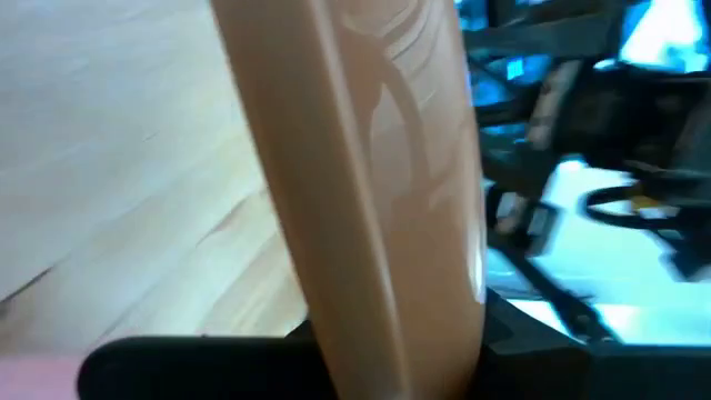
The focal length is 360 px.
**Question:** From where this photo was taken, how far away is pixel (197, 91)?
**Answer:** 252 mm

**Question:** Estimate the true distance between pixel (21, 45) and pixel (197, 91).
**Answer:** 100 mm

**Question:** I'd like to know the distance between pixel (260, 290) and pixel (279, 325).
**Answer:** 42 mm

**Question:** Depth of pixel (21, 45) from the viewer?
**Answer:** 160 mm

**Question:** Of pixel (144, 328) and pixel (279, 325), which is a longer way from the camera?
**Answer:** pixel (279, 325)

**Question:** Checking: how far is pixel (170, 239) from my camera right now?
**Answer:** 225 mm

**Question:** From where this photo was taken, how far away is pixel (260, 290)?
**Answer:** 301 mm

